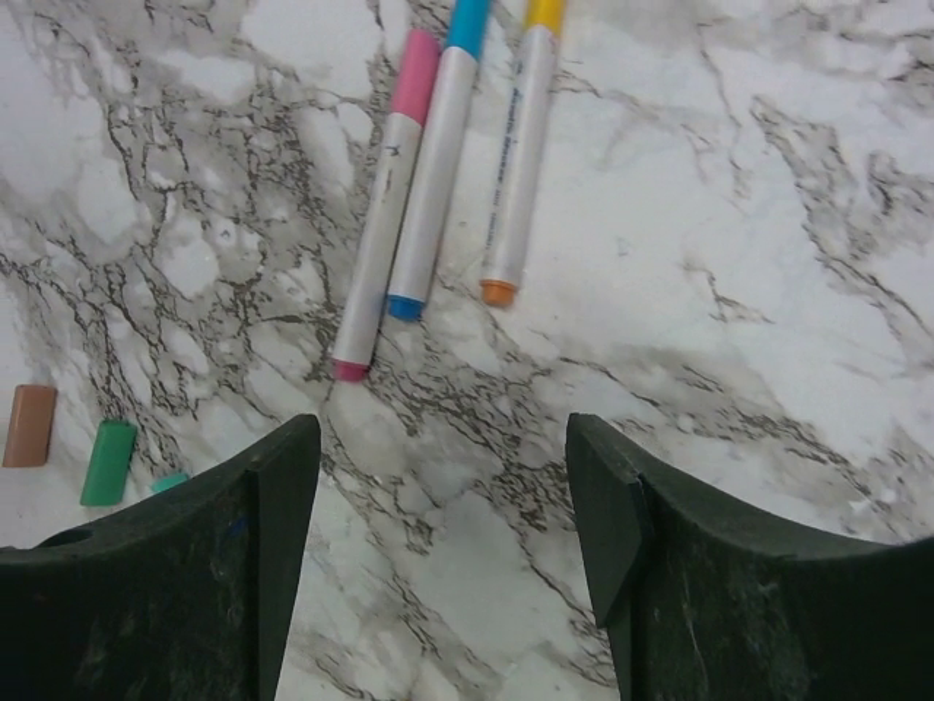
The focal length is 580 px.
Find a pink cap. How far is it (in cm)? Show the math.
Location: (423, 51)
Edge pixels: (407, 116), (429, 33)
Size in pixels = sqrt((429 - 407)**2 + (116 - 33)**2) = 86 px
Physical size ~ 3.1 cm
Distance from the camera = focal length * physical size / size in pixels = 580 * 3.1 / 86 = 20.9 cm
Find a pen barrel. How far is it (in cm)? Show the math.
Location: (527, 123)
Edge pixels: (501, 151), (540, 158)
Size in pixels = sqrt((540 - 501)**2 + (158 - 151)**2) = 40 px
Physical size ~ 1.3 cm
Distance from the camera = focal length * physical size / size in pixels = 580 * 1.3 / 40 = 18.9 cm
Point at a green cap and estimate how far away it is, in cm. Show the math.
Location: (111, 453)
Edge pixels: (99, 506), (120, 421)
Size in pixels = sqrt((120 - 99)**2 + (506 - 421)**2) = 88 px
Physical size ~ 3.2 cm
Distance from the camera = focal length * physical size / size in pixels = 580 * 3.2 / 88 = 21.1 cm
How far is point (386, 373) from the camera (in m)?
0.20
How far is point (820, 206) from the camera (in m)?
0.19
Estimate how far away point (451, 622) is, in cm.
19.9
